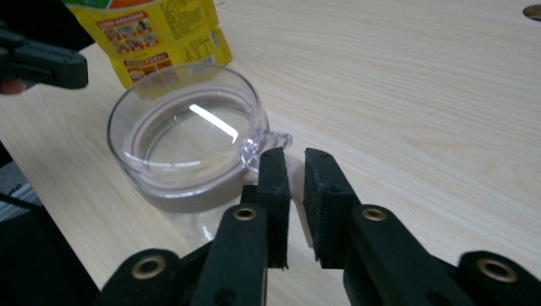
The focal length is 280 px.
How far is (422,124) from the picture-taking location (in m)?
0.25

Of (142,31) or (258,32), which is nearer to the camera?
(142,31)

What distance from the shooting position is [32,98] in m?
0.38

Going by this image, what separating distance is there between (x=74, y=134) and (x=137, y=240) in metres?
0.18

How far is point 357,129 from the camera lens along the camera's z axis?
0.26 m

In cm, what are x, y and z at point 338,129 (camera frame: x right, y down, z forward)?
(6.5, -2.2, 26.2)

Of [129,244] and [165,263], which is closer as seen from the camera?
[165,263]

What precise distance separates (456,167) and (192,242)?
0.703ft

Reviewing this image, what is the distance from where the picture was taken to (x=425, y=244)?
18.5 centimetres

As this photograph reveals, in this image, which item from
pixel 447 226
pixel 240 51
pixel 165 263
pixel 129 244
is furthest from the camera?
pixel 240 51

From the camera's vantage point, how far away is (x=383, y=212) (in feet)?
0.23

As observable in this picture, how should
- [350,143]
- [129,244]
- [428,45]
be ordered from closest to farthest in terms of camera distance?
[129,244]
[350,143]
[428,45]

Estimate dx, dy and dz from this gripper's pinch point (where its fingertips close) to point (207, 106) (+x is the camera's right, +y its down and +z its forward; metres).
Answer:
(-0.048, -0.036, 0.061)

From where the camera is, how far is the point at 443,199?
0.20 m

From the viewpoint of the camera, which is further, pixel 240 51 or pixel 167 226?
pixel 240 51

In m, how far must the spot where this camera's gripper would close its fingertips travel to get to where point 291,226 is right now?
0.10

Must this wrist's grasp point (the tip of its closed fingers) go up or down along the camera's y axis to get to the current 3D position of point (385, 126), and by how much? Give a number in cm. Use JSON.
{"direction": "up", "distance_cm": 3.0}

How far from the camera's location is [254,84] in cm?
32.6

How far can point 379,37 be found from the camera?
0.35 meters

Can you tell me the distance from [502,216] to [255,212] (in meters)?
0.20

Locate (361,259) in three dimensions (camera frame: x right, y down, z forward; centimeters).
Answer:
(2.3, 2.7, 6.9)

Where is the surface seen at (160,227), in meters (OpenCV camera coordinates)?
(-0.089, 0.060, 0.223)

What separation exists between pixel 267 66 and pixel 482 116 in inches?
9.05

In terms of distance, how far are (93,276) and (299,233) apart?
157 mm

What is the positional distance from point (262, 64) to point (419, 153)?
21.2 cm

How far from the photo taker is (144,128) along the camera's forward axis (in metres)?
0.17

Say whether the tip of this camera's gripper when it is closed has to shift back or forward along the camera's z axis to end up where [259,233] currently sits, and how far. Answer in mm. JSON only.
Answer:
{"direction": "back", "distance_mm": 49}
